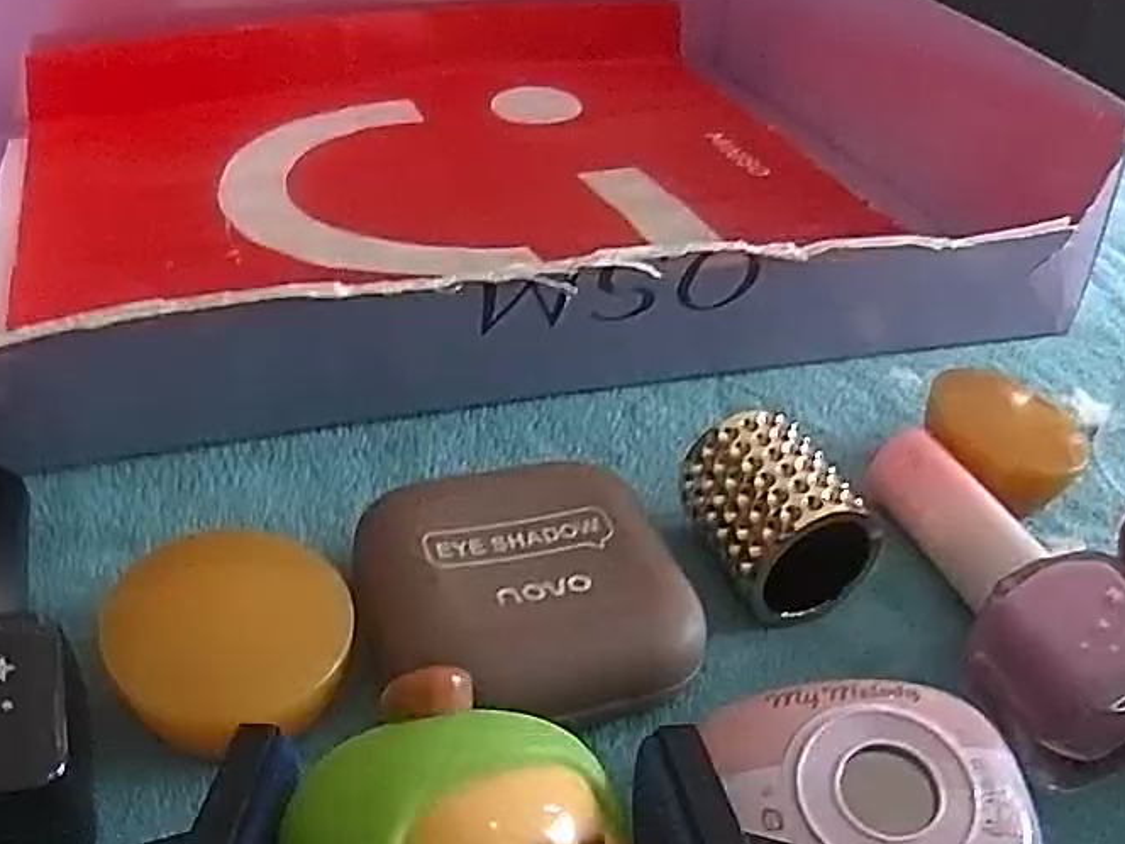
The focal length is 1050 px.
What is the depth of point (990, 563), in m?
0.165
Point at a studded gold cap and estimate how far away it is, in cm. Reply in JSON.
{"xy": [776, 519], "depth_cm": 16.1}
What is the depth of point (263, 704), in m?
0.138
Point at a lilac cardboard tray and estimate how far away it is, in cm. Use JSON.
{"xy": [1047, 290], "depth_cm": 23.8}
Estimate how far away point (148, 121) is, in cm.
33.4
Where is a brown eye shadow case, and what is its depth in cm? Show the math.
Location: (529, 594)
Edge pixels: (357, 621), (686, 576)
Size in the image = sqrt((686 - 357)^2 + (621 - 576)^2) = 332 px
Physical size: about 5.0 cm
Distance = focal length * physical size / size in the image = 1050 * 5.0 / 332 = 15.8 cm
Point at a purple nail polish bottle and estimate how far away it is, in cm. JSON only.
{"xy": [1080, 661], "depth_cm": 14.2}
